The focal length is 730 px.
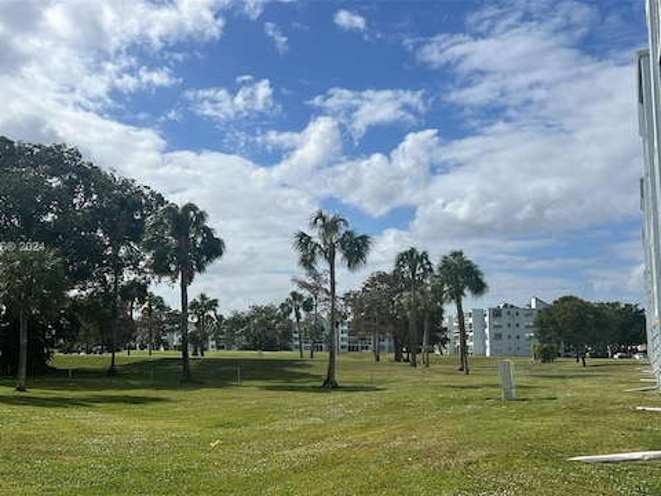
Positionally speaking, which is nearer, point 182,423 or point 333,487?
point 333,487

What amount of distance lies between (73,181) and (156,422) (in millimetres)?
37628

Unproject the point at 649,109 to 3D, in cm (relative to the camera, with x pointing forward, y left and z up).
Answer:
(1679, -721, 313)

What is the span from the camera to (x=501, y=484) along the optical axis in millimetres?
10944

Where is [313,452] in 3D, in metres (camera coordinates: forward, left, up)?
(15.05, 0.36, -4.20)

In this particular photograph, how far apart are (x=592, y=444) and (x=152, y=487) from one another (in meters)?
8.42

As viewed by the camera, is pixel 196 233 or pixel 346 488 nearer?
pixel 346 488

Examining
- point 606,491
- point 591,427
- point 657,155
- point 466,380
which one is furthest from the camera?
point 466,380

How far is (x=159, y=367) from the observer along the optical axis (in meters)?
62.9

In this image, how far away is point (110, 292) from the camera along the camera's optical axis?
5623 cm

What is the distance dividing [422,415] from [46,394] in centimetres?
2220

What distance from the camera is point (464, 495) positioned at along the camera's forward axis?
10.3 m

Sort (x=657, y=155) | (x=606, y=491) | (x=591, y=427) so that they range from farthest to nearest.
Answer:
(x=591, y=427), (x=657, y=155), (x=606, y=491)

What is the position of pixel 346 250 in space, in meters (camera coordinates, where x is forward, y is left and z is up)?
(43.58, -0.93, -0.12)

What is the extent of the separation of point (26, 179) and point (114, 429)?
35.8m

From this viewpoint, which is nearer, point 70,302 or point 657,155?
point 657,155

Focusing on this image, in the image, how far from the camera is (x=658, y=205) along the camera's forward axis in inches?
603

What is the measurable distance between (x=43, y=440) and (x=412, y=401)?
45.0 feet

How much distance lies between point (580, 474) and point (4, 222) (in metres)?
47.9

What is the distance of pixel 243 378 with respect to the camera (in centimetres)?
5340

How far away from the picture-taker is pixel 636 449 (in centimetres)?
1382

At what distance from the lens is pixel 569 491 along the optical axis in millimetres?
10278

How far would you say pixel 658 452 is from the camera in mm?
12996
